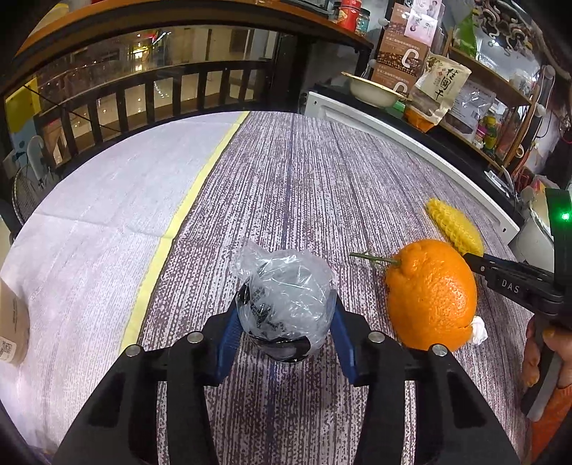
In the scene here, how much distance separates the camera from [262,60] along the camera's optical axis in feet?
3.138

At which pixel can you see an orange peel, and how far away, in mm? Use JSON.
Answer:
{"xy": [431, 294], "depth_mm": 113}

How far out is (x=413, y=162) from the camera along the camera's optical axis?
360mm

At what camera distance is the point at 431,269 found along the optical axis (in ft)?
0.393

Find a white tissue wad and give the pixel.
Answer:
(477,328)

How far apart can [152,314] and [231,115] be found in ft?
1.180

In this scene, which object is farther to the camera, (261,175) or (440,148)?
(440,148)

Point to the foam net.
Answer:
(454,225)

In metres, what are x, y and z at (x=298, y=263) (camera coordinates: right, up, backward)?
(0.006, -0.012, -0.112)

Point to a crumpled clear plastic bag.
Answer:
[284, 300]

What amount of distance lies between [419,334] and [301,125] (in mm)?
368

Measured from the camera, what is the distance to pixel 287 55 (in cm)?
88.7

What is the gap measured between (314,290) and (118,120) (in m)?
1.109

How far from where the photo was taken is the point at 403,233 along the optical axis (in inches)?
8.28

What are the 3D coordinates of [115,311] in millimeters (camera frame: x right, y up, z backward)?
(-114, -47, -108)

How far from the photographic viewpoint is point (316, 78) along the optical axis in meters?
0.952

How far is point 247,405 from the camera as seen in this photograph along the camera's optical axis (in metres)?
0.094

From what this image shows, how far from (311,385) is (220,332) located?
6.7 centimetres

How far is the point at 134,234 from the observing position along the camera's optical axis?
150 millimetres

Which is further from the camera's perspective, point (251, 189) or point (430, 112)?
point (430, 112)

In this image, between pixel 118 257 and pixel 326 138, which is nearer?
pixel 118 257
